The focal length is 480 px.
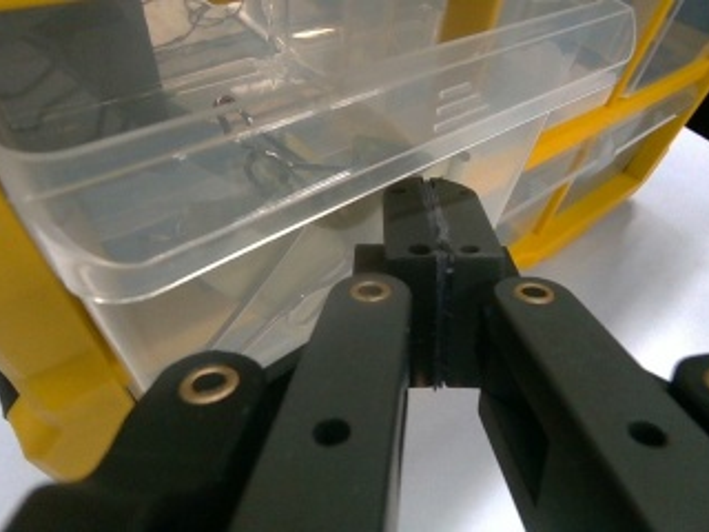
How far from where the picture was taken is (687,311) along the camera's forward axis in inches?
12.18

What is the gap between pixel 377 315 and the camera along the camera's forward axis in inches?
3.03

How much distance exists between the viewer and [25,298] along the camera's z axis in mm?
92

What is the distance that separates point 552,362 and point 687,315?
31.4 cm

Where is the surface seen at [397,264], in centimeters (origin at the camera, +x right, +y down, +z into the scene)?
(0.9, 0.0, 9.4)

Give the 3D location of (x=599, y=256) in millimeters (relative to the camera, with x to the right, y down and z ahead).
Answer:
(177, -7, 334)

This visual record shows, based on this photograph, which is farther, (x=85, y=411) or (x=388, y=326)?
(x=85, y=411)

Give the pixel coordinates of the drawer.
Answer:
(289, 156)

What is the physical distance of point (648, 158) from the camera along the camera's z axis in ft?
1.128

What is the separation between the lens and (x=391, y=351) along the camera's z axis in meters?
0.069

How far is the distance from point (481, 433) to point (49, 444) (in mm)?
191

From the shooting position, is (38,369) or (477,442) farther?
(477,442)

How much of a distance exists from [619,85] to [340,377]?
22.4 centimetres

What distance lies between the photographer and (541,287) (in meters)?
0.082

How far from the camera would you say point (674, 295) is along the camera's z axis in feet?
1.039

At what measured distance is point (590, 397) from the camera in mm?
57

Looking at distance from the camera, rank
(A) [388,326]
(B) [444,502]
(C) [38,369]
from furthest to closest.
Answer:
(B) [444,502], (C) [38,369], (A) [388,326]

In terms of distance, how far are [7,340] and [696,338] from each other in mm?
353
